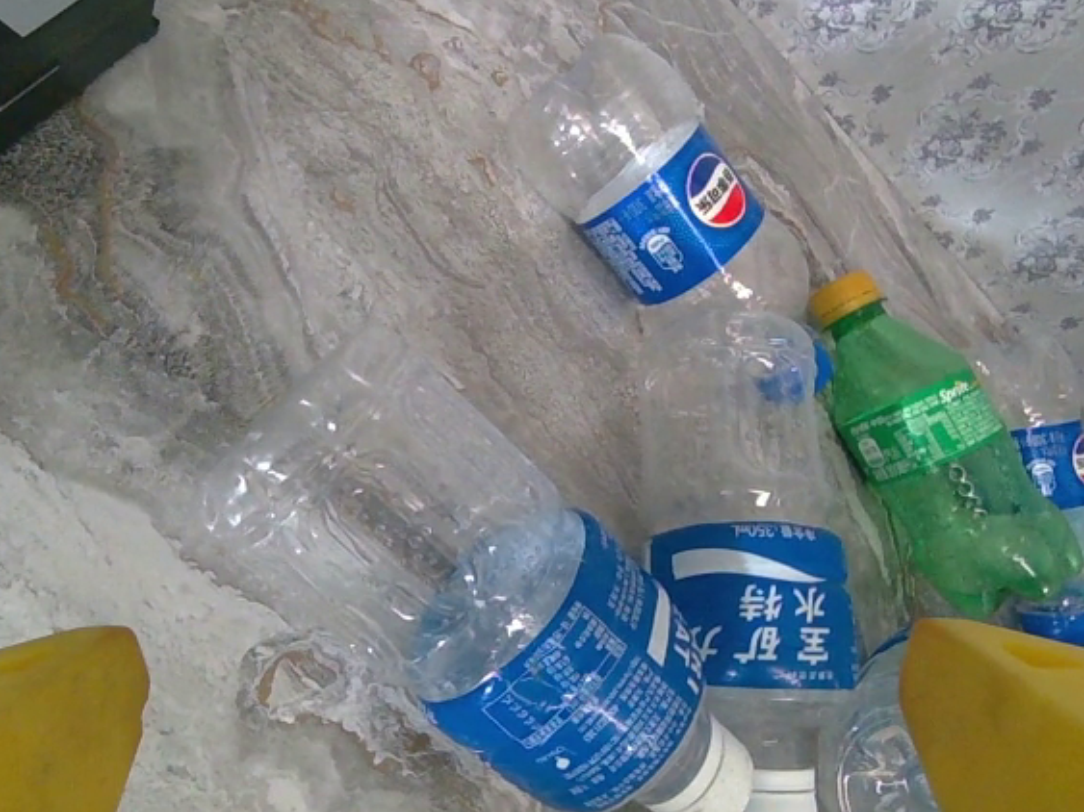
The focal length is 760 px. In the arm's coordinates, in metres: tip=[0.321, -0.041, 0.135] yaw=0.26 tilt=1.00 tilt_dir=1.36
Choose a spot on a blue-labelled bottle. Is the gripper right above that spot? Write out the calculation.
Blue-labelled bottle: at (372, 505)
Going straight down, the gripper lands at: (234, 683)
Gap right in the image ~ 0.008 m
Gap up in the image ~ 0.035 m
Image right, in the arm's axes = (cos(yaw), sin(yaw)) = (cos(0.26), sin(0.26)) = (0.966, 0.257)
Image up, in the arm's axes = (-sin(yaw), cos(yaw)) = (-0.257, 0.966)
Move = gap right * image right + gap up * image up = 0.008 * (0.966, 0.257) + 0.035 * (-0.257, 0.966) = (-0.001, 0.036) m
Goal = tip + move = (0.321, -0.041) + (-0.001, 0.036) = (0.320, -0.005) m
Distance to move = sqrt((-0.001)**2 + 0.036**2) = 0.036 m
Lined up (within 0.02 m)? 0.036 >= 0.02, so no
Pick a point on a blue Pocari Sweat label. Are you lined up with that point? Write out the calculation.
Blue Pocari Sweat label: at (578, 722)
Going straight down, the gripper lands at: (234, 683)
Gap right in the image ~ 0.060 m
Gap up in the image ~ -0.008 m
Image right, in the arm's axes = (cos(yaw), sin(yaw)) = (cos(0.26), sin(0.26)) = (0.966, 0.257)
Image up, in the arm's axes = (-sin(yaw), cos(yaw)) = (-0.257, 0.966)
Move = gap right * image right + gap up * image up = 0.060 * (0.966, 0.257) + (-0.008) * (-0.257, 0.966) = (0.060, 0.008) m
Goal = tip + move = (0.321, -0.041) + (0.060, 0.008) = (0.381, -0.033) m
Distance to move = sqrt(0.060**2 + 0.008**2) = 0.061 m
Lined up (within 0.02 m)? 0.061 >= 0.02, so no
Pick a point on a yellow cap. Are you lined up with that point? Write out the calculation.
Yellow cap: at (855, 289)
Going straight down, the gripper lands at: (234, 683)
Gap right in the image ~ 0.248 m
Gap up in the image ~ 0.172 m
Image right, in the arm's axes = (cos(yaw), sin(yaw)) = (cos(0.26), sin(0.26)) = (0.966, 0.257)
Image up, in the arm's axes = (-sin(yaw), cos(yaw)) = (-0.257, 0.966)
Move = gap right * image right + gap up * image up = 0.248 * (0.966, 0.257) + 0.172 * (-0.257, 0.966) = (0.195, 0.230) m
Goal = tip + move = (0.321, -0.041) + (0.195, 0.230) = (0.516, 0.189) m
Distance to move = sqrt(0.195**2 + 0.230**2) = 0.302 m
Lined up (within 0.02 m)? 0.302 >= 0.02, so no
